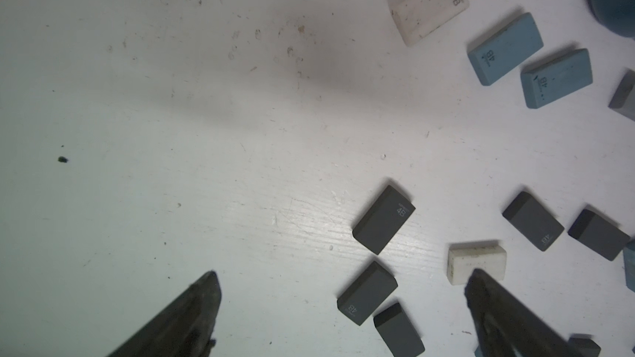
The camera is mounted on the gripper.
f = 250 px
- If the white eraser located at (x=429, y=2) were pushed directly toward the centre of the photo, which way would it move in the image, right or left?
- Left.
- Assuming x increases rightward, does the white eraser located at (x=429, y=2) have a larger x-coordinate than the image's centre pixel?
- Yes.
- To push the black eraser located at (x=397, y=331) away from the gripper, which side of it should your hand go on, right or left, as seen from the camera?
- Left.
